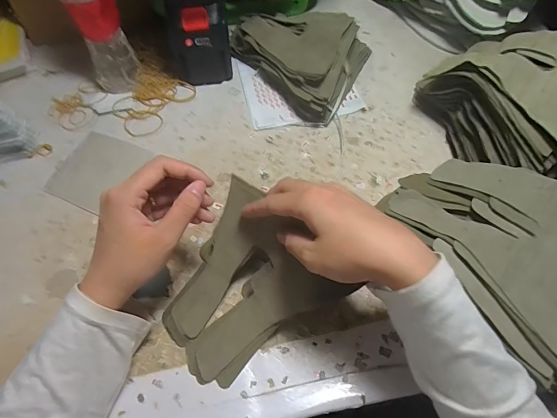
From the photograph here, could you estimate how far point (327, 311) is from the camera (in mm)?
356

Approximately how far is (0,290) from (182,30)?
0.341 metres

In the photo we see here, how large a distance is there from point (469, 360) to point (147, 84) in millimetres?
482

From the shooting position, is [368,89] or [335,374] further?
[368,89]

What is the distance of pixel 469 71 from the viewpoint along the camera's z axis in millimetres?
372

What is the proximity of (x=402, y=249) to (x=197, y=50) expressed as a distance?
1.205 ft

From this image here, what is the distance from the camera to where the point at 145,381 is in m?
0.328

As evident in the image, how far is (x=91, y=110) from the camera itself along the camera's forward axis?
49.8cm

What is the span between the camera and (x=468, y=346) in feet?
0.739

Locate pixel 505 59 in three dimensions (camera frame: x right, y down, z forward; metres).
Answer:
(0.220, -0.145, 0.367)

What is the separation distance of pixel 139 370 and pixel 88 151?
0.877ft

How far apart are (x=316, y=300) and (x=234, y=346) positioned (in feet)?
0.305

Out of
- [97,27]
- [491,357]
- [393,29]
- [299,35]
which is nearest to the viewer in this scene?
[491,357]

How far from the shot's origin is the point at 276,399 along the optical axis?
32.1cm

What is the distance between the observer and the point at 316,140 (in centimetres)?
46.6

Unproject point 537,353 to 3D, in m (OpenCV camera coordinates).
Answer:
(0.190, 0.106, 0.278)

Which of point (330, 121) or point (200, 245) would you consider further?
point (330, 121)

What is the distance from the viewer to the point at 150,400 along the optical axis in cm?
32.1

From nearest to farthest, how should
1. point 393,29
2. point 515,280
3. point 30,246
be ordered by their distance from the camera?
point 515,280, point 30,246, point 393,29

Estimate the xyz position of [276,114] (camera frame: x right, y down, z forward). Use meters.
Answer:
(-0.003, -0.121, 0.486)

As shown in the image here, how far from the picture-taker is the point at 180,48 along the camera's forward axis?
460 millimetres

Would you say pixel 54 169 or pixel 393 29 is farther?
pixel 393 29

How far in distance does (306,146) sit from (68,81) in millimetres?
346
